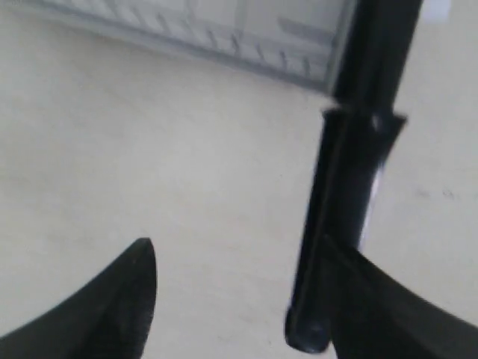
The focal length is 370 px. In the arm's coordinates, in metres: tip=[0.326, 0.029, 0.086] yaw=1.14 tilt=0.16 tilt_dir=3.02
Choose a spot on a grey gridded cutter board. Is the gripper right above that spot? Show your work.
Grey gridded cutter board: pixel (287, 40)
Spot straight below the gripper: (242, 184)
Offset right in the image ≈ 0.018 m
Offset up in the image ≈ 0.075 m
Image right, in the arm's axes = (cos(yaw), sin(yaw)) = (cos(1.14), sin(1.14)) = (0.418, 0.909)
Image up, in the arm's axes = (-sin(yaw), cos(yaw)) = (-0.909, 0.418)
Move = offset right × image right + offset up × image up = 0.018 × (0.418, 0.909) + 0.075 × (-0.909, 0.418) = (-0.061, 0.048) m
New position = tip + move = (0.326, 0.029) + (-0.061, 0.048) = (0.265, 0.077) m
Length of the move = √((-0.061)² + 0.048²) = 0.078 m
Lined up (within 0.02 m)? 0.078 ≥ 0.02, so no
